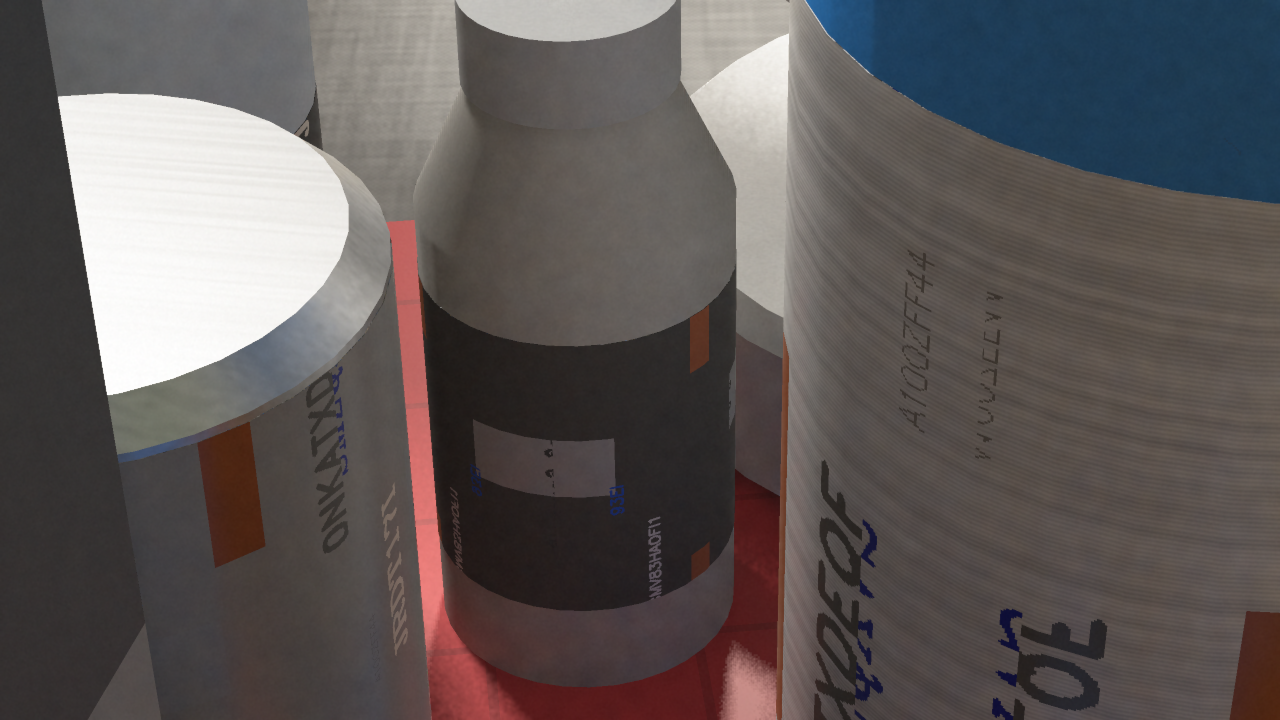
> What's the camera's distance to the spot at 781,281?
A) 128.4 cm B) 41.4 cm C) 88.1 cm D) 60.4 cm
B)
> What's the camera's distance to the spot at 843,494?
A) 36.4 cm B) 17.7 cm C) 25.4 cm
C)
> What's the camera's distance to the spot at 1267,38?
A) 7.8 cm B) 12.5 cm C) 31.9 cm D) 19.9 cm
D)
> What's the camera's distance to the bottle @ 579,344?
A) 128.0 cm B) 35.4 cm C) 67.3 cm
B)
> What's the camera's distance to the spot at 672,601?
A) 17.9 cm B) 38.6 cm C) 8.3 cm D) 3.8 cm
B)
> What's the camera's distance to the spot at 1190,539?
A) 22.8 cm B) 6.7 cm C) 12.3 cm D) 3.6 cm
A)
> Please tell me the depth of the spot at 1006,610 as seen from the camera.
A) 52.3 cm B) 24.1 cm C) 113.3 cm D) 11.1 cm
B)
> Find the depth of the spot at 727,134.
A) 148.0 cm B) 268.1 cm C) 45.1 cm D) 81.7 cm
C)
